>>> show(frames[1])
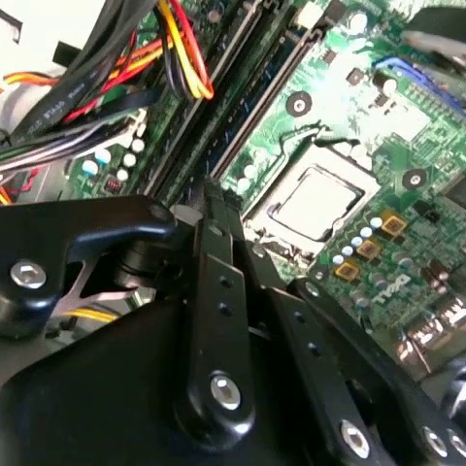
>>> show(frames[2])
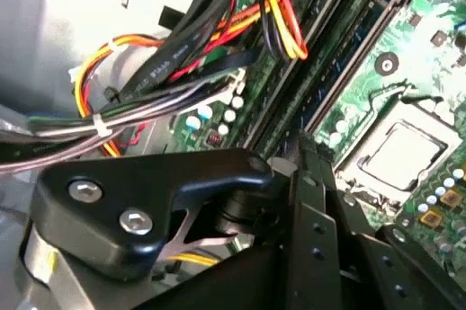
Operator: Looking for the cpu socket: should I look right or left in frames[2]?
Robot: Right.
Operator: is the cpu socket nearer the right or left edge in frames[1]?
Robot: Right.
